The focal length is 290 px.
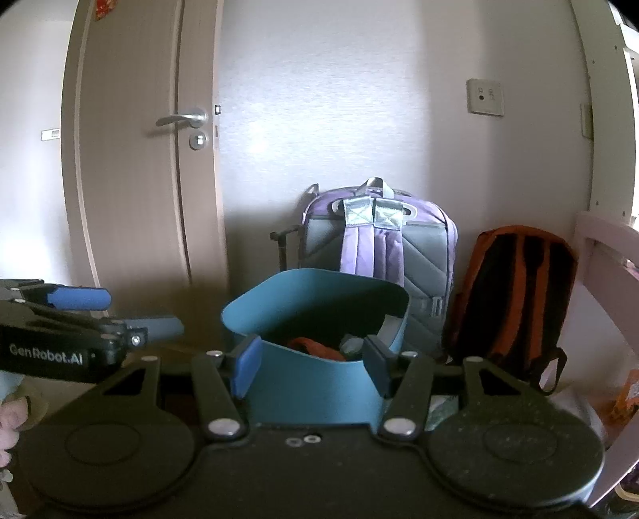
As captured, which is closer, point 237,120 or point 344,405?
point 344,405

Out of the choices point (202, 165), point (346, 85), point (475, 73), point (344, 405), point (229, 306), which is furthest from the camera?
point (202, 165)

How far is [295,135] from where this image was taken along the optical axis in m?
0.73

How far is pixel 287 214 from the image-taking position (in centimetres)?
82.1

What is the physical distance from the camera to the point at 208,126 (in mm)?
702

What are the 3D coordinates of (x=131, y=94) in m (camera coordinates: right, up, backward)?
(-0.580, 0.562, -0.694)

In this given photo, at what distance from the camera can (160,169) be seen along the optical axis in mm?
776

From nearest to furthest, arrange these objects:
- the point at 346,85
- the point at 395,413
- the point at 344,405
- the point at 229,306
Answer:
the point at 395,413
the point at 344,405
the point at 229,306
the point at 346,85

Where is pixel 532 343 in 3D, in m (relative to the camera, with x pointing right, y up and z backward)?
(0.474, -0.158, -0.507)

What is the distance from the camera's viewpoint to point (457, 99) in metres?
0.54

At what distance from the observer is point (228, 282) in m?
0.88

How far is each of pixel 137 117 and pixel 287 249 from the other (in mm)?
645

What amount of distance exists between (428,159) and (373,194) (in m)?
0.23

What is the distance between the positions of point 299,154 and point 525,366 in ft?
2.50

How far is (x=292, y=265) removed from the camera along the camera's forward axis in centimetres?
81.9

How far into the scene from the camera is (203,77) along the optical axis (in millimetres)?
649

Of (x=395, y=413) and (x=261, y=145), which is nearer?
(x=395, y=413)

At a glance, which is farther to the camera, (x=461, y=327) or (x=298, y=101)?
(x=298, y=101)

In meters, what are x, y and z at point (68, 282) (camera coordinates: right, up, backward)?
(-2.045, -0.100, -1.851)

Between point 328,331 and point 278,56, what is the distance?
28.09 inches

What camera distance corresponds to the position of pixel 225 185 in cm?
86.7

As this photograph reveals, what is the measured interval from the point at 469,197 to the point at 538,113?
28.0 centimetres

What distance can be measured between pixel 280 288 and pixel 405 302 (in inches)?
8.02
